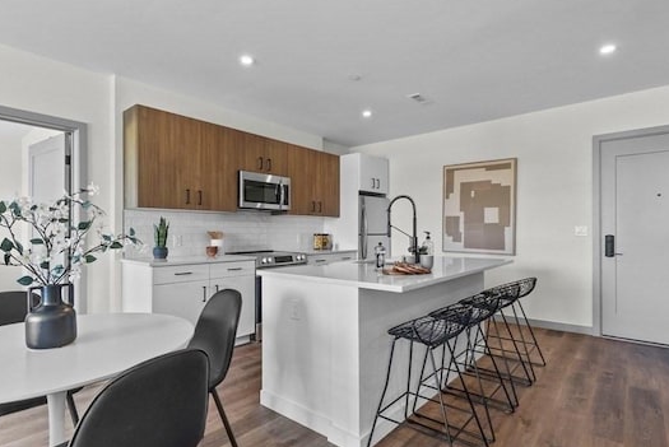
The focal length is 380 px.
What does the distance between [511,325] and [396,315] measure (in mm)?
3010

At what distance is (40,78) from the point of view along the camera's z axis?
2.97m

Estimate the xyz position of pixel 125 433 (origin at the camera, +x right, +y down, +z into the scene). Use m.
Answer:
(-0.53, 0.53, 0.91)

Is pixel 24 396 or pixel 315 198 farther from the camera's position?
pixel 315 198

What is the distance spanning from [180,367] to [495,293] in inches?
89.1

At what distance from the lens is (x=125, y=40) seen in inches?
108

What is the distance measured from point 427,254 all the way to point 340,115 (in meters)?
2.59

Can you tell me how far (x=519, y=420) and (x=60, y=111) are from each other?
4103mm

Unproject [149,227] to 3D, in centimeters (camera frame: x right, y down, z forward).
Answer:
(-184, 4, 367)

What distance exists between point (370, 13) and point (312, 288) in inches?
69.8

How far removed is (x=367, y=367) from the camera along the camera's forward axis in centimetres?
204

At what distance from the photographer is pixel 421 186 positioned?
5.47 metres

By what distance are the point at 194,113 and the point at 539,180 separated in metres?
3.95

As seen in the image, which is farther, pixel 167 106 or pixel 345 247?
pixel 345 247

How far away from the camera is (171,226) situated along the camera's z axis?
3.85m

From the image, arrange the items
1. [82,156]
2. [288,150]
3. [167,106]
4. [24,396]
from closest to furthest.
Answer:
[24,396], [82,156], [167,106], [288,150]

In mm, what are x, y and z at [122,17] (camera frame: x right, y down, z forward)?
(-1393, -1353, 2450)

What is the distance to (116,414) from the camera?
883 mm

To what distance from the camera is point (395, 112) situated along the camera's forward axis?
4.53 m

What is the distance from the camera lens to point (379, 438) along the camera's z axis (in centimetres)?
207

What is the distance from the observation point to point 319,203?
17.1 ft

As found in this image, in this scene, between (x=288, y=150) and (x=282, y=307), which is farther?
(x=288, y=150)

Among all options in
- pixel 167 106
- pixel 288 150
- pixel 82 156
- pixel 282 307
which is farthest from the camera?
pixel 288 150
